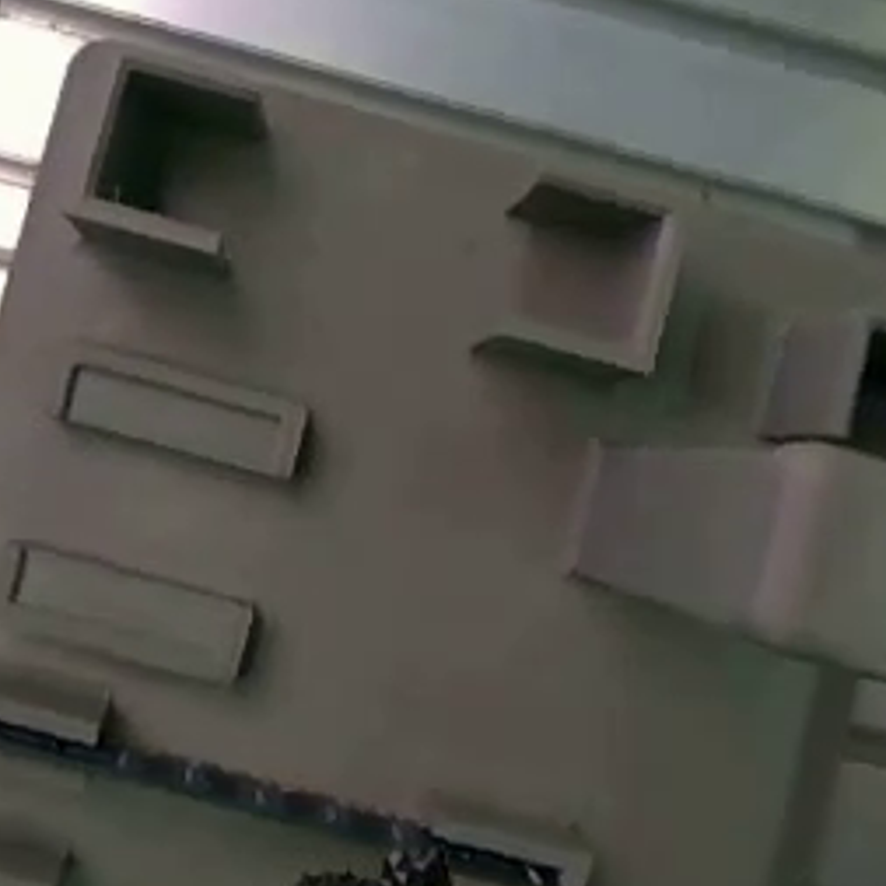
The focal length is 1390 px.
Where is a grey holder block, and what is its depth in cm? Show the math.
Position in the image: (814, 548)
Endpoints: (754, 638), (809, 442)
Span in pixels = √((809 − 754)² + (638 − 442)²) = 204 px
Actual span ≈ 2.8 cm
Distance = focal length × actual span ÷ span in pixels = 1390 × 2.8 ÷ 204 = 19.1 cm
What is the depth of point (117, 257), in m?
0.323
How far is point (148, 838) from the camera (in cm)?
31.9
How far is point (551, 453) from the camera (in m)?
0.323
